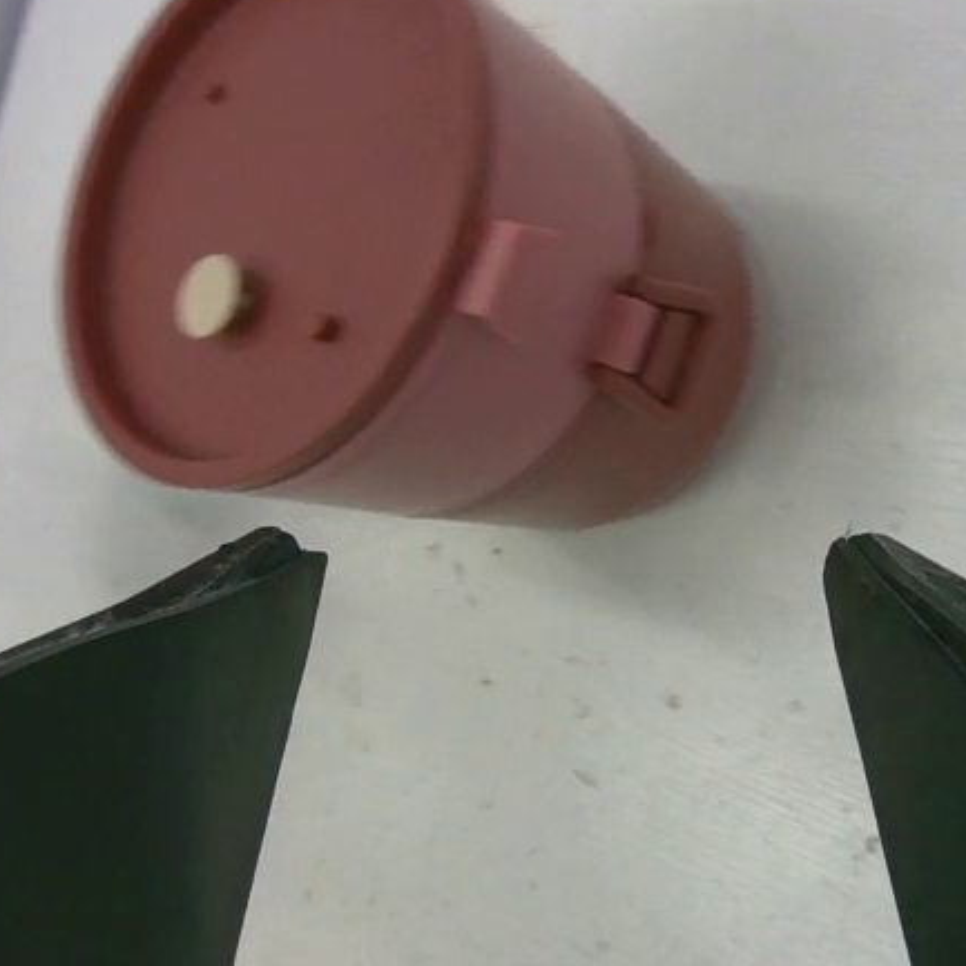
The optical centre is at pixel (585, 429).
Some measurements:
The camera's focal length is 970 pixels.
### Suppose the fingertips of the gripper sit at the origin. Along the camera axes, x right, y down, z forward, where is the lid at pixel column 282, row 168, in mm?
(-73, -83, 92)

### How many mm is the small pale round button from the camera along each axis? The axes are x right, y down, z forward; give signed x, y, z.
(-89, -32, 233)

